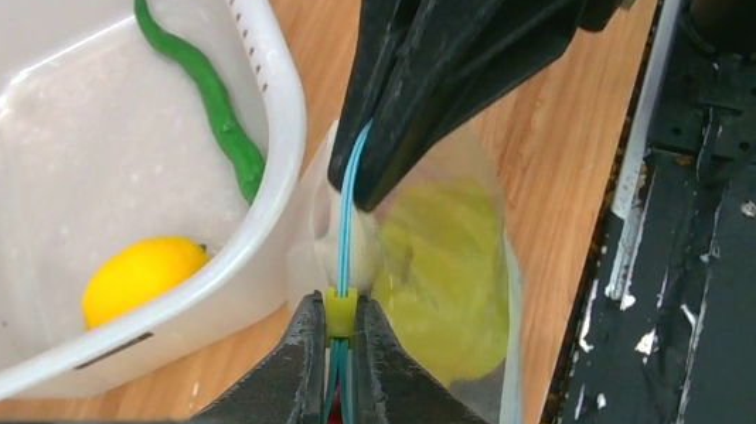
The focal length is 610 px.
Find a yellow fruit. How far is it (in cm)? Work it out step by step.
Pixel: (163, 260)
Edge pixels: (82, 305), (194, 243)
Span in the image = √((194 - 82)² + (305 - 243)²) = 128 px
Physical span ≈ 7.6 cm
Depth = focal length × physical span / span in the image = 610 × 7.6 / 128 = 36.2 cm
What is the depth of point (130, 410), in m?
0.407
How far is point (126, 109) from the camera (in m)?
0.485
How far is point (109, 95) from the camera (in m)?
0.493
